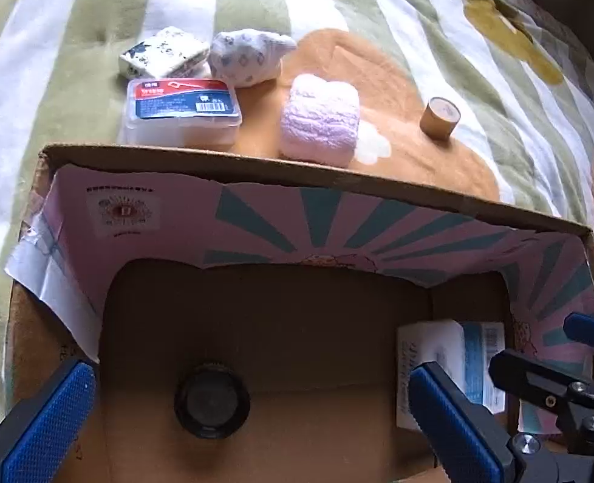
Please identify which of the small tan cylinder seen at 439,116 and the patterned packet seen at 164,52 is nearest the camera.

the patterned packet

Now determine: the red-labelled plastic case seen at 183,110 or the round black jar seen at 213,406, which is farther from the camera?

the red-labelled plastic case

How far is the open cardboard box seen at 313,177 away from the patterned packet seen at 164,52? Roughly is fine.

0.22m

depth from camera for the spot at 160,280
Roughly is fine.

0.21m

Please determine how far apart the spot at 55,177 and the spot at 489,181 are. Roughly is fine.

0.36m

